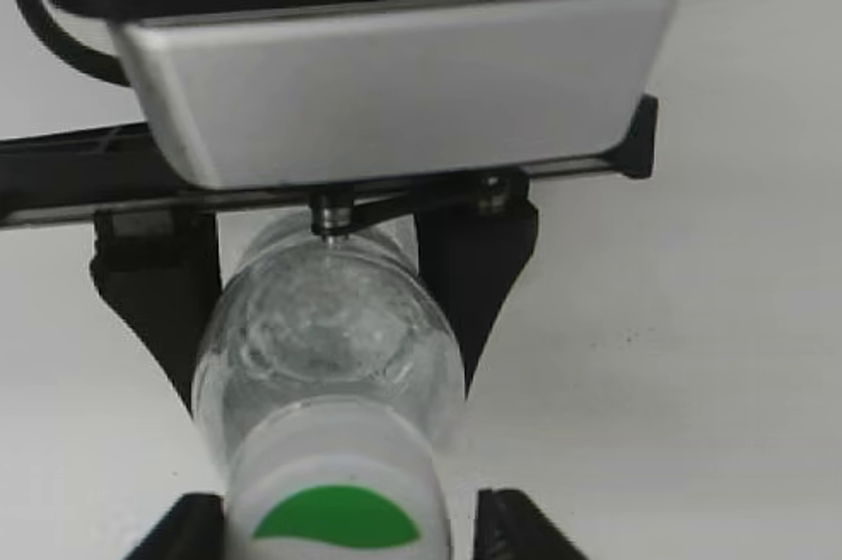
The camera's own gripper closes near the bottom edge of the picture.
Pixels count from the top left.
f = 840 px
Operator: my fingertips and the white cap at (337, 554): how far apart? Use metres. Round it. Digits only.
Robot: 0.01
